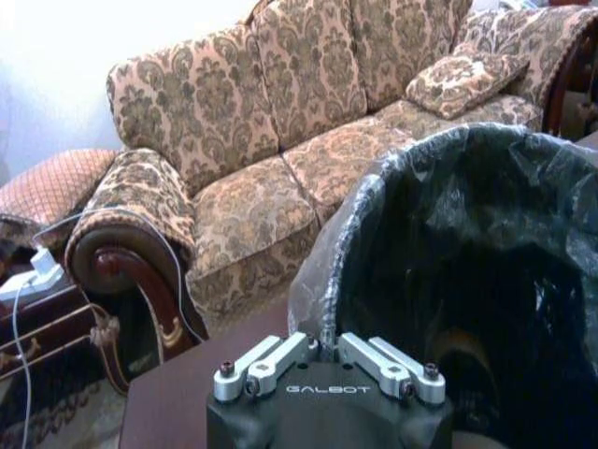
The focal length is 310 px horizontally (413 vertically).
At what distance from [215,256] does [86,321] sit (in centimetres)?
55.2

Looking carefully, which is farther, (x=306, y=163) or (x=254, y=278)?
(x=306, y=163)

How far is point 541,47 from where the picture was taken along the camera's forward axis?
1.355 metres

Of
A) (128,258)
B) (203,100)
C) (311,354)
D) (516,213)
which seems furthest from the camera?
(203,100)

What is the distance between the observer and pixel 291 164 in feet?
4.959

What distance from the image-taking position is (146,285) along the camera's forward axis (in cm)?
109.8

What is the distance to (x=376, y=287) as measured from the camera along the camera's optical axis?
0.917 feet

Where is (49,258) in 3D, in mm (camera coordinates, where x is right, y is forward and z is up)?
(-954, 1132, -87)

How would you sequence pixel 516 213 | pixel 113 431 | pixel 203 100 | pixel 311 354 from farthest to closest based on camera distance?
pixel 203 100
pixel 113 431
pixel 516 213
pixel 311 354

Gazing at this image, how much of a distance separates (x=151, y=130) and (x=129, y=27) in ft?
1.567

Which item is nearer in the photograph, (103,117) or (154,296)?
(154,296)

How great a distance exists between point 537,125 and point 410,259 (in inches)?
55.50

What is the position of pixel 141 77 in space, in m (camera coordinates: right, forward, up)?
(-0.758, 1.421, 0.532)

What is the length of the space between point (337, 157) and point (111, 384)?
1.243 meters

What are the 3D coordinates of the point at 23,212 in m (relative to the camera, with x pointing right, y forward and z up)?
(-1.156, 1.250, 0.047)

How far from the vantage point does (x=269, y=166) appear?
1.536 meters

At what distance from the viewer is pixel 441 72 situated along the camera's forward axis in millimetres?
1544

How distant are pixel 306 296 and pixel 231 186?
51.13 inches

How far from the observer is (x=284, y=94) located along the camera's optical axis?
1602 millimetres

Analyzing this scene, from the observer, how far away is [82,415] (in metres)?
1.352

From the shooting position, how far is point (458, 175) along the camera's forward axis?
0.915 feet

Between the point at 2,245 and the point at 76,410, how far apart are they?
636mm

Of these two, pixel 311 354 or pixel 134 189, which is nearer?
pixel 311 354
